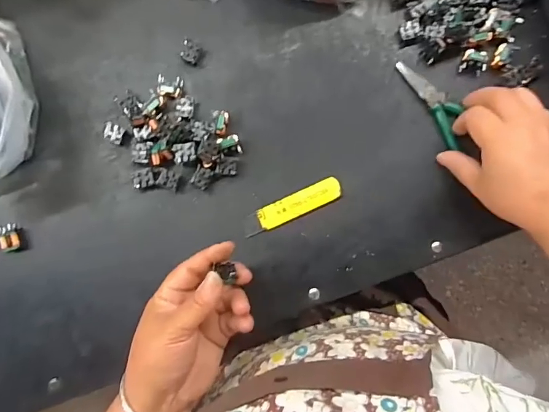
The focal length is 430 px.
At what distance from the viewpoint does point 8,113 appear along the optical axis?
0.354 metres

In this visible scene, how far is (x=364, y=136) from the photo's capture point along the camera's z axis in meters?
0.400

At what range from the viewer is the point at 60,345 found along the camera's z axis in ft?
1.338

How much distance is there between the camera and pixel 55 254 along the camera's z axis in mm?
415

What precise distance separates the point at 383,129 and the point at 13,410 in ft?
1.401

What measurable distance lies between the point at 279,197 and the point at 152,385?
0.189 m

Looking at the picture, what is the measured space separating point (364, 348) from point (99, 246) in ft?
0.848

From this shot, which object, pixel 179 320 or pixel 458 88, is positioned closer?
pixel 179 320

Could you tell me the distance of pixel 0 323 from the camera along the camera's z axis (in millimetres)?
408

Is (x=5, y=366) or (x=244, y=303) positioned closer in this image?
(x=244, y=303)

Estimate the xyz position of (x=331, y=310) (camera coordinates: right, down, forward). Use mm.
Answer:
(60, 110, 449)

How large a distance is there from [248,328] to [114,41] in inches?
11.77

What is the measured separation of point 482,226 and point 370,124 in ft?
0.463

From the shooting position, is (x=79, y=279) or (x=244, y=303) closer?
(x=244, y=303)

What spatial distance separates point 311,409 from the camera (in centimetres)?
26.8

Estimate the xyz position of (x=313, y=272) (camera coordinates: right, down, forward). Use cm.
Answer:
(3.7, 6.2, 40.3)

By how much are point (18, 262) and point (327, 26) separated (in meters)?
0.366

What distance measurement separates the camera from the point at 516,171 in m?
0.323

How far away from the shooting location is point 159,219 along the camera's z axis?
1.350 feet

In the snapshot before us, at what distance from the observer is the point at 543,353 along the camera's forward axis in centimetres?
98.2

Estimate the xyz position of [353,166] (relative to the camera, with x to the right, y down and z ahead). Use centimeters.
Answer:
(7.4, -3.6, 39.9)
